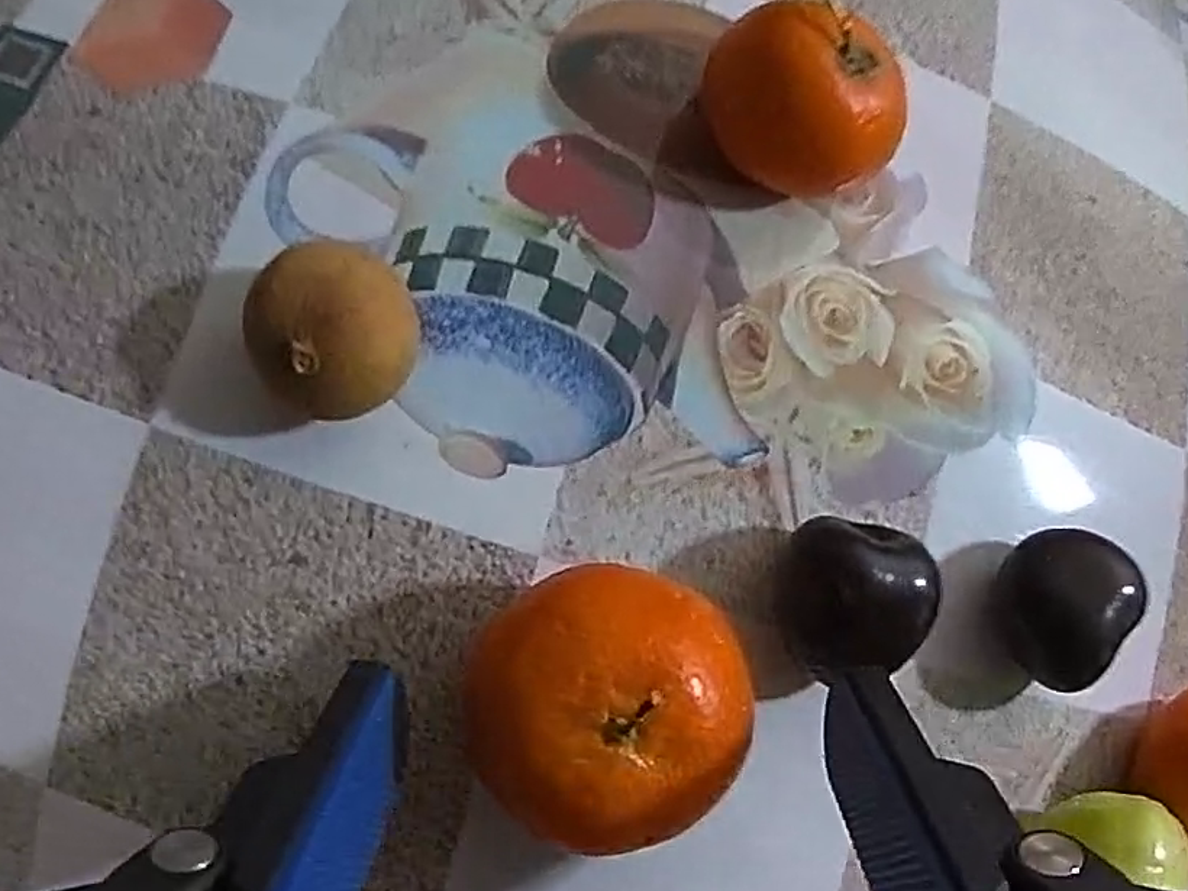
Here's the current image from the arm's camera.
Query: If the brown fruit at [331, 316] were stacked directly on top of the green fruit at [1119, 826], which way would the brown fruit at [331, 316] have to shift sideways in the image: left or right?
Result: Right
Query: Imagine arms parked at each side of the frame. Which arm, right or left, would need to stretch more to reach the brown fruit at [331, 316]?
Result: Right
